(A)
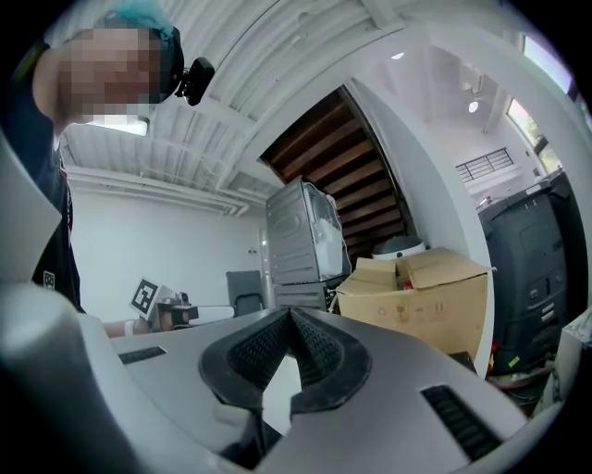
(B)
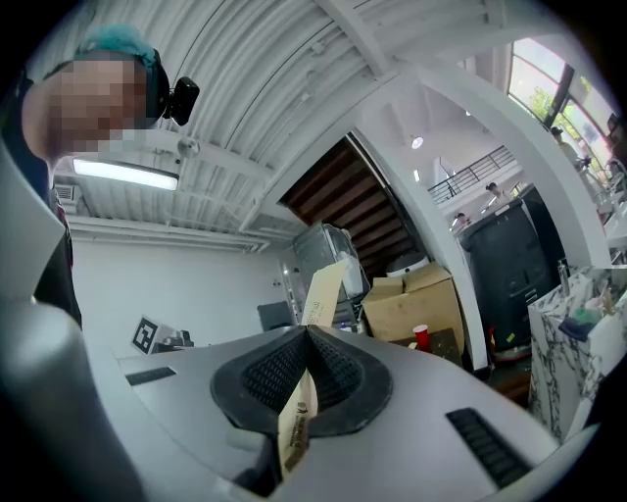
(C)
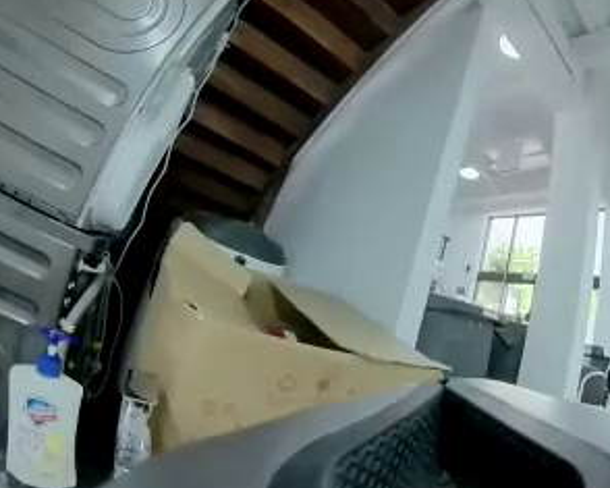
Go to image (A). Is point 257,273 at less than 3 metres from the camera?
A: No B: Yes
B

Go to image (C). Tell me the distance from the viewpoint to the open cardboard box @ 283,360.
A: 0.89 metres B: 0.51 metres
B

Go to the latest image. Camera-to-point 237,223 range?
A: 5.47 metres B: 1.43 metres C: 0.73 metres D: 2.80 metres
B

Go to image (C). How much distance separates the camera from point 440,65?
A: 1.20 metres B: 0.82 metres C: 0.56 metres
A

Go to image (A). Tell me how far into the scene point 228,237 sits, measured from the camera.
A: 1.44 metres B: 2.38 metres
B

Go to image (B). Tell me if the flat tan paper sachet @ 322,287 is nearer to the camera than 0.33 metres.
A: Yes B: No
A

